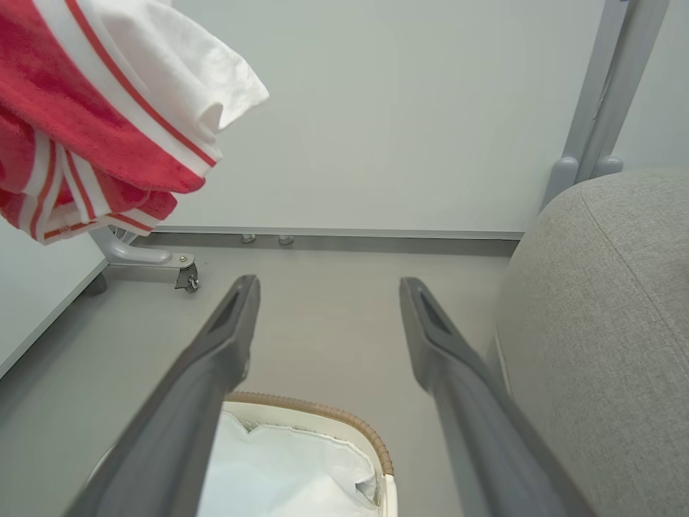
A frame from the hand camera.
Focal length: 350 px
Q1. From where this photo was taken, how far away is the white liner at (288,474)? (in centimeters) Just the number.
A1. 40.9

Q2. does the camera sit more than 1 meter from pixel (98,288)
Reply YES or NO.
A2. NO

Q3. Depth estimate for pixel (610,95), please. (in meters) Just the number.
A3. 0.540

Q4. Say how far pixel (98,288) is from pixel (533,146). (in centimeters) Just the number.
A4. 91.8

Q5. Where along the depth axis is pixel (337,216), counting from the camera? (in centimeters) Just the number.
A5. 73.5

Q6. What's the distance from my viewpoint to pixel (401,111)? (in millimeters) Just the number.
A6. 588

